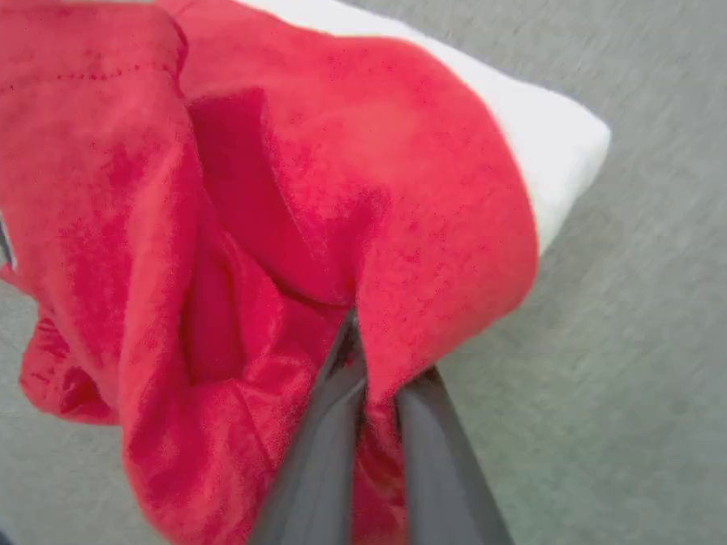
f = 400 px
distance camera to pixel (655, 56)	15.9 cm
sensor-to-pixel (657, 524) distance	12.1 cm
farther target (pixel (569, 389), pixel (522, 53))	pixel (522, 53)
